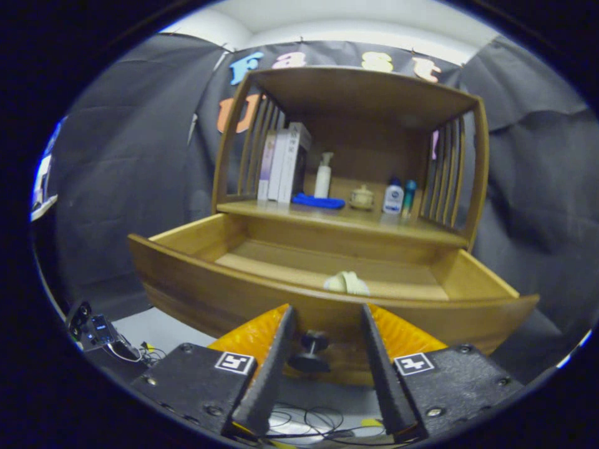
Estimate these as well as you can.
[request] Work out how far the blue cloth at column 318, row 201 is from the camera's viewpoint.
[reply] Around 574 mm.
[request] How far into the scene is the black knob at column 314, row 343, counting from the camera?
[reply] Around 129 mm.
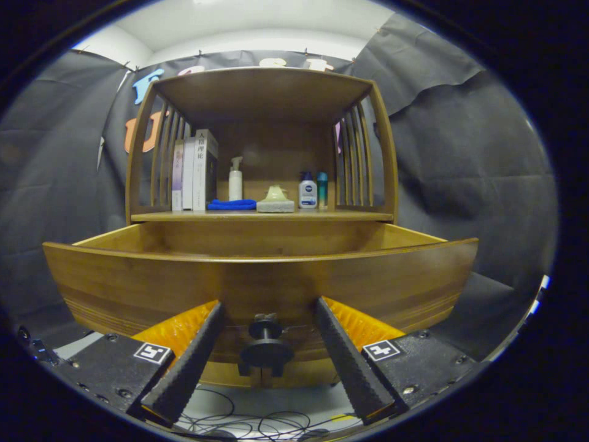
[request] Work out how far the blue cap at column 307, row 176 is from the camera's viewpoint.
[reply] Around 661 mm.
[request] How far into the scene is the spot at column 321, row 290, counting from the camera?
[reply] Around 143 mm.
